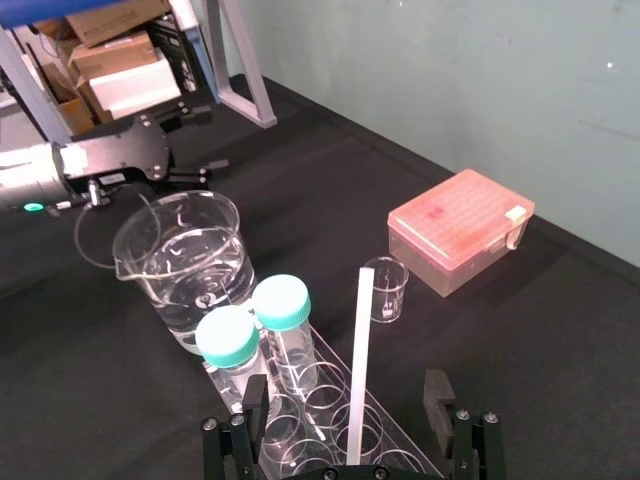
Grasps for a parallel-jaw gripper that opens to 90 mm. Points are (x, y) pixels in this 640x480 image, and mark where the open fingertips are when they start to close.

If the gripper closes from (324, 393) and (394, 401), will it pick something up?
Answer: Yes

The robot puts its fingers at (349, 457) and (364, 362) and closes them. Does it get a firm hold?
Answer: No

